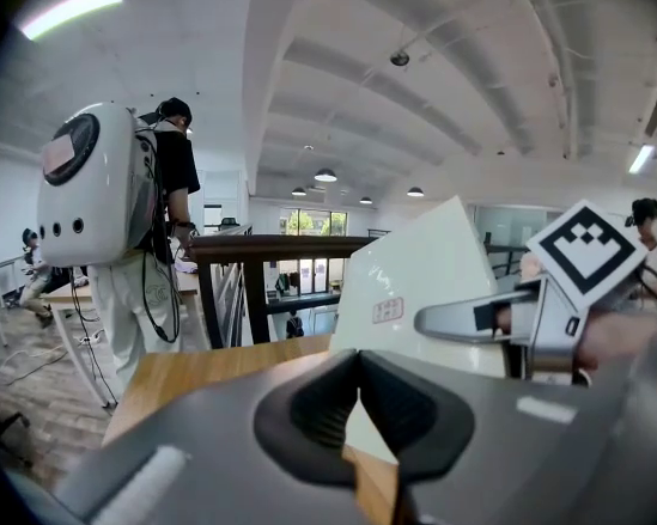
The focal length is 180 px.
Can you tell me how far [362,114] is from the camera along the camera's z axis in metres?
3.304

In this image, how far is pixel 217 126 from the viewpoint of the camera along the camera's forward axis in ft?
10.754

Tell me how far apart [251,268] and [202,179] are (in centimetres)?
510.3

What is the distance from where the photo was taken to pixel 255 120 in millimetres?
1597

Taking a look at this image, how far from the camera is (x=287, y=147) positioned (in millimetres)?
4549

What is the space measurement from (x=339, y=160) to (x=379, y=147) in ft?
4.475

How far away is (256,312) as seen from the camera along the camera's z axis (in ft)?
1.885

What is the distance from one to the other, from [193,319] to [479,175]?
6.644m

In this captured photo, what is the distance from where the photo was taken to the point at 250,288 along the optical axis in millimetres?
552

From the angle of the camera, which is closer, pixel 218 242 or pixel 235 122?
pixel 218 242

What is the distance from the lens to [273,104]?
3.029 meters

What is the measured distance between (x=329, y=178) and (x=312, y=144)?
1523 mm

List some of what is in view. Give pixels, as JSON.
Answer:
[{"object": "white backpack", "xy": [97, 181]}]

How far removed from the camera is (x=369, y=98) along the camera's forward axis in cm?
276.5

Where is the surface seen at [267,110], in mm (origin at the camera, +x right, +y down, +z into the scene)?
(-1379, -3189, 3115)

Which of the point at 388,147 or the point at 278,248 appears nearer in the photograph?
the point at 278,248

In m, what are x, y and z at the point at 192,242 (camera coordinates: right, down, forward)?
(-0.374, -0.054, 0.442)
